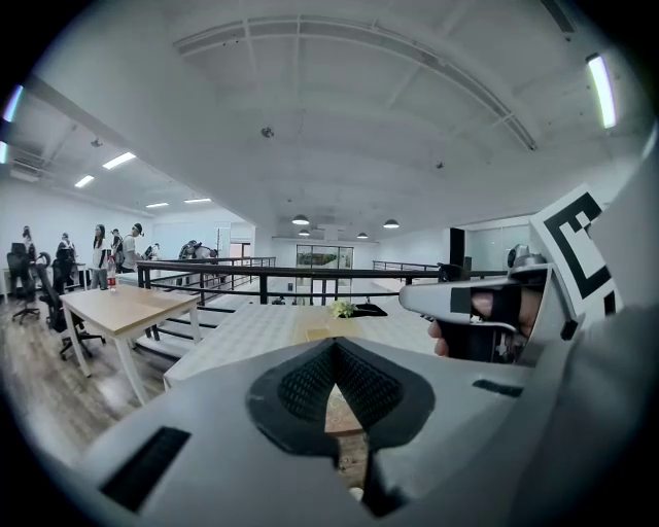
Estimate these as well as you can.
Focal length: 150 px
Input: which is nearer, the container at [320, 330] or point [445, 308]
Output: Point [445, 308]
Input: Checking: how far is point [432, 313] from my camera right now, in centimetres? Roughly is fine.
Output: Approx. 11 centimetres
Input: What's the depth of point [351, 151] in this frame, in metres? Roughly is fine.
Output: Approx. 3.14 metres
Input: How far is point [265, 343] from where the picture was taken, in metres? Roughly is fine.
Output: Approx. 0.58 metres
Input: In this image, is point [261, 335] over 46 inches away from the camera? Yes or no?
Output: No
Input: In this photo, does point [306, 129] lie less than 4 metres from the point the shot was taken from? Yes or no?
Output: Yes
